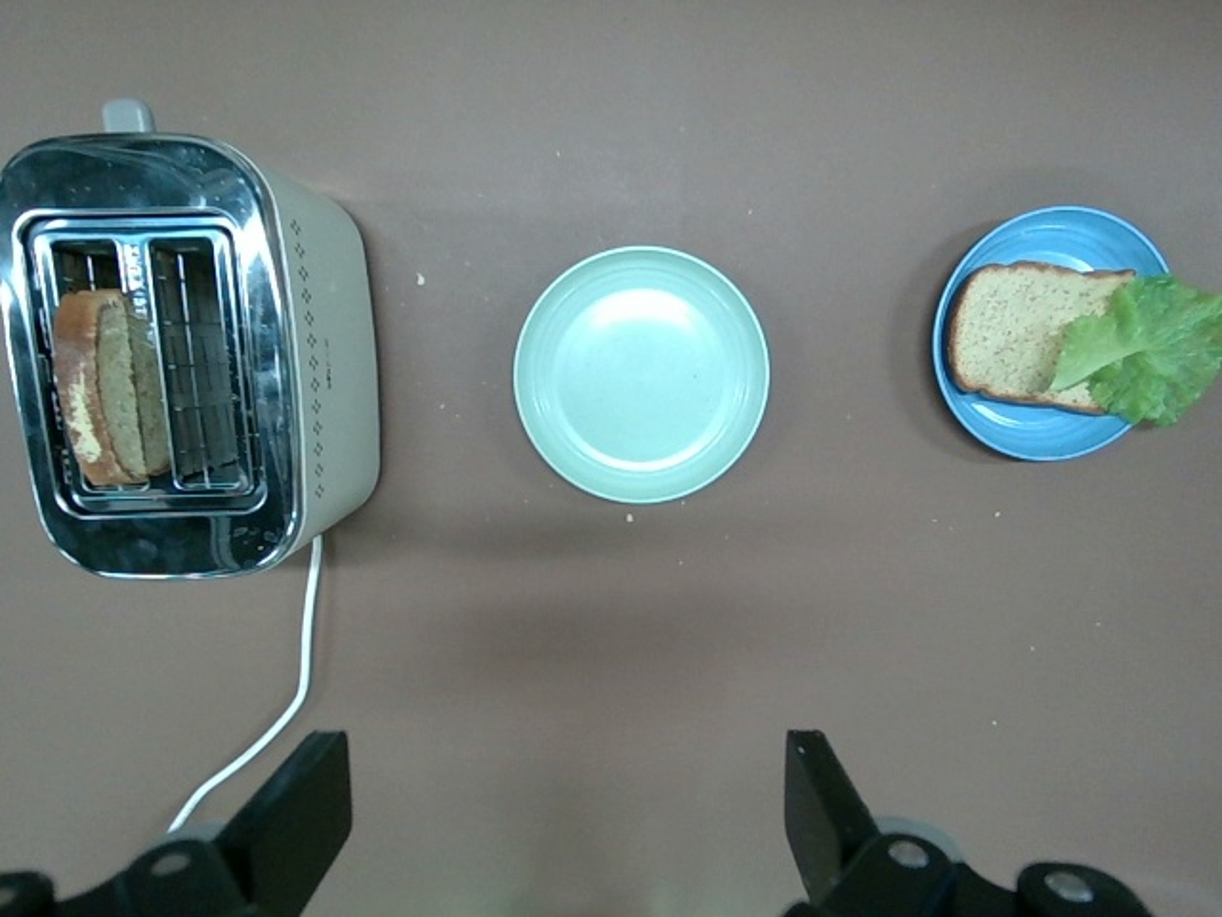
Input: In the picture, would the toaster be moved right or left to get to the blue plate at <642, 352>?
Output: right
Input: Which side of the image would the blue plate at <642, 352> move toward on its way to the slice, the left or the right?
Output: right
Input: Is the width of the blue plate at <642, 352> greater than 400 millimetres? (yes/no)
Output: no
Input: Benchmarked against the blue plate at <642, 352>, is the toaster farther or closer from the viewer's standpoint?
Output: closer
